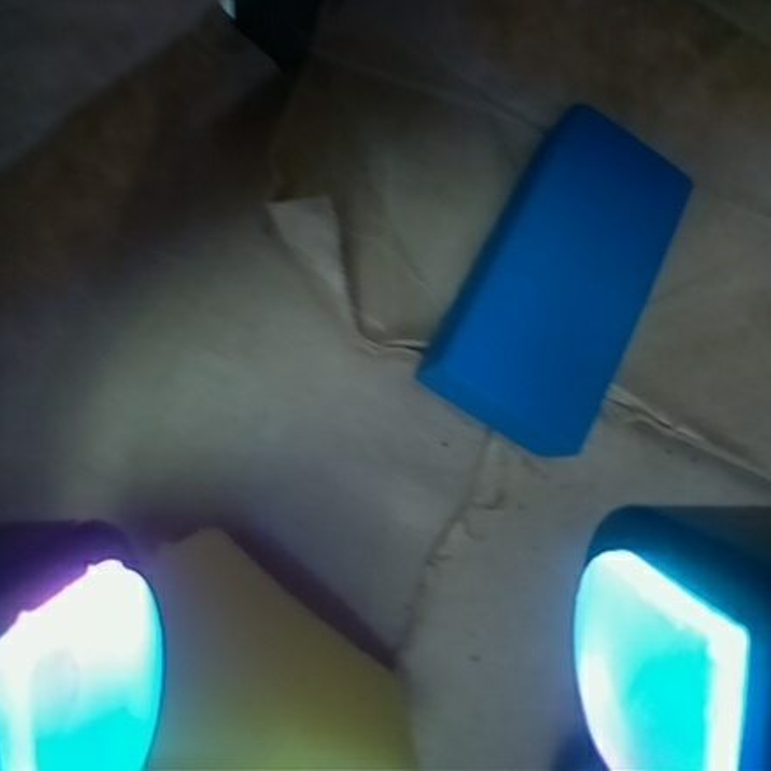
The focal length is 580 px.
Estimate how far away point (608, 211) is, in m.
0.11
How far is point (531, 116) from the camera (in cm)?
12.1
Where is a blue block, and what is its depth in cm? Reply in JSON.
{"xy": [527, 348], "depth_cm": 10.0}
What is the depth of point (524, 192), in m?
0.11
